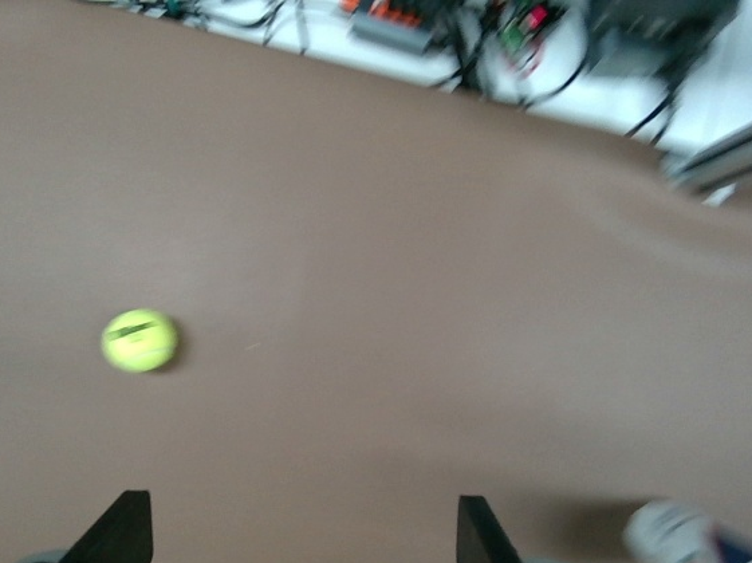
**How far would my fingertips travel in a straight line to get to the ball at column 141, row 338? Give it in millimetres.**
The ball at column 141, row 338 sits 443 millimetres from the gripper's fingertips.

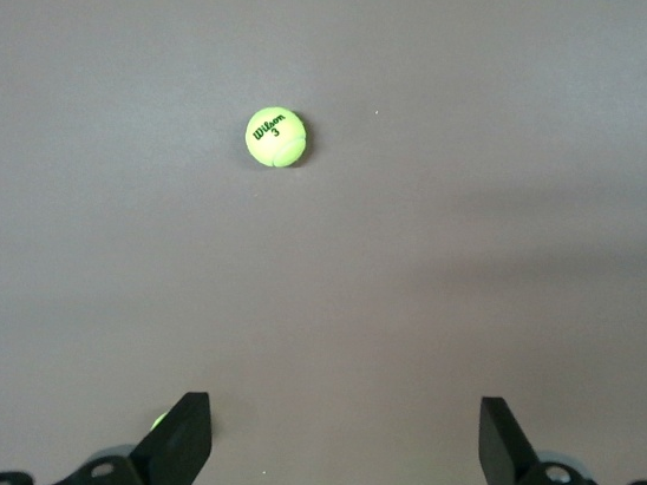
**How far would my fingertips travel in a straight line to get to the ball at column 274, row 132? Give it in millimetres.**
The ball at column 274, row 132 sits 409 millimetres from the gripper's fingertips.

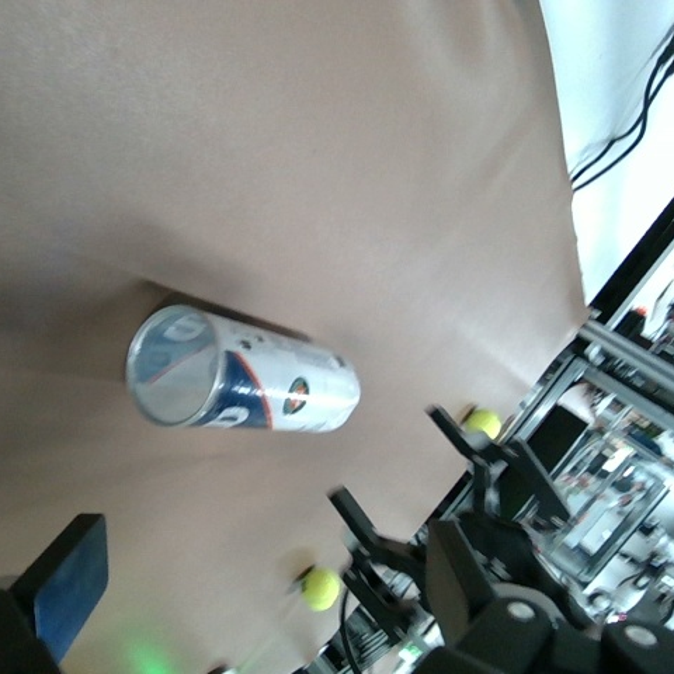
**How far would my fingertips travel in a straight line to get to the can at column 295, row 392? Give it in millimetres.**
The can at column 295, row 392 sits 234 millimetres from the gripper's fingertips.

